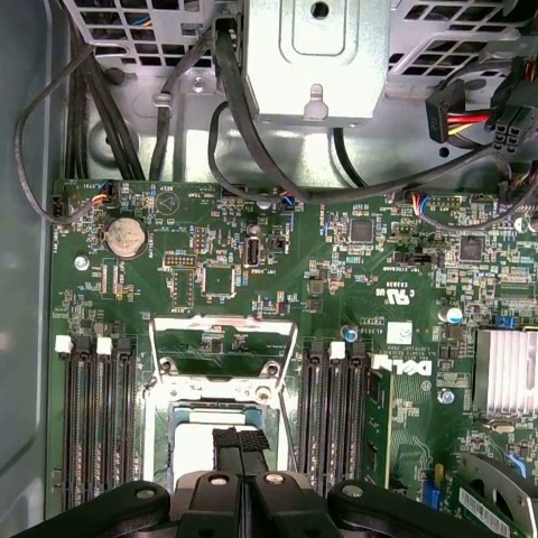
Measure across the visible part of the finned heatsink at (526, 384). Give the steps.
Actual span ~ 4.2 cm
Edge pixels: (526, 332), (526, 414)
Span in the image = 414 - 332 = 82 px
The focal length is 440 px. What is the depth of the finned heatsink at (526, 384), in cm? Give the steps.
Distance from the camera = focal length * actual span / span in the image = 440 * 4.2 / 82 = 22.5 cm
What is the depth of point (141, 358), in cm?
23.4
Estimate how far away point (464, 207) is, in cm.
23.2
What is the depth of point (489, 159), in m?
0.24
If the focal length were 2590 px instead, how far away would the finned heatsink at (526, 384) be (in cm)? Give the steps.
Distance from the camera = focal length * actual span / span in the image = 2590 * 4.2 / 82 = 132.7 cm
